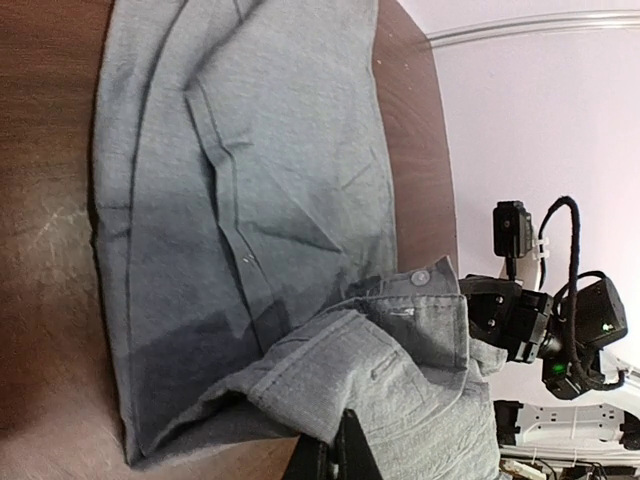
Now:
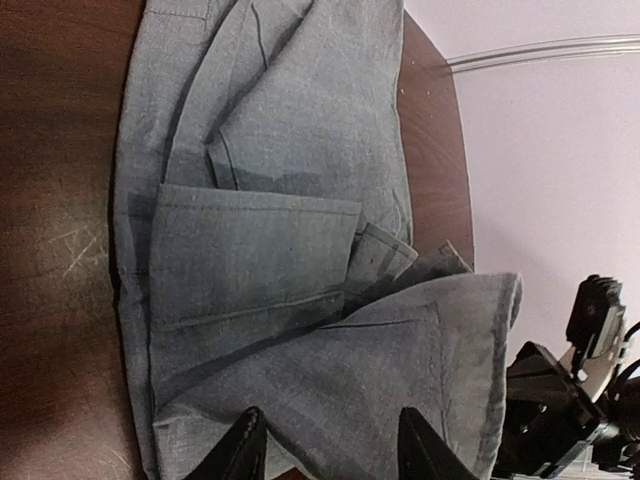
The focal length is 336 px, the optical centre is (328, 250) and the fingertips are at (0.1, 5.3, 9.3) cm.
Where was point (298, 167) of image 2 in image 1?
[274, 115]
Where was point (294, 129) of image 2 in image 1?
[270, 79]
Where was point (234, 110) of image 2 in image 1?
[211, 58]
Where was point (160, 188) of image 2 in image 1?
[138, 127]
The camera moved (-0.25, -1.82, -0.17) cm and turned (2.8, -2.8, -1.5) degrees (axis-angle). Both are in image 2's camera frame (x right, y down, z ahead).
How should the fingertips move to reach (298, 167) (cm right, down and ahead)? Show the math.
Match in image 1: (274, 115)
Lens distortion: too large to triangulate
Depth ~ 17.8 cm
Right of the camera = (x - centre x) * depth / focal length = (298 - 328) * 17.8 / 336 = -1.6 cm
Down from the camera = (y - centre y) * depth / focal length = (167 - 250) * 17.8 / 336 = -4.4 cm
From the fingertips = (right, down, depth) - fingertips = (-1.6, -4.4, 17.8) - (0.1, 5.3, 9.3) = (-1.7, -9.7, 8.5) cm
Would the fingertips close on that exact spot? no
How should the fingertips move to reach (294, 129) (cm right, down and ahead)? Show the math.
Match in image 1: (270, 79)
Lens distortion: too large to triangulate
Depth ~ 17.4 cm
Right of the camera ~ -1.8 cm
Down from the camera ~ -6.5 cm
From the fingertips = (right, down, depth) - fingertips = (-1.8, -6.5, 17.4) - (0.1, 5.3, 9.3) = (-1.9, -11.8, 8.1) cm
Would the fingertips close on that exact spot? no
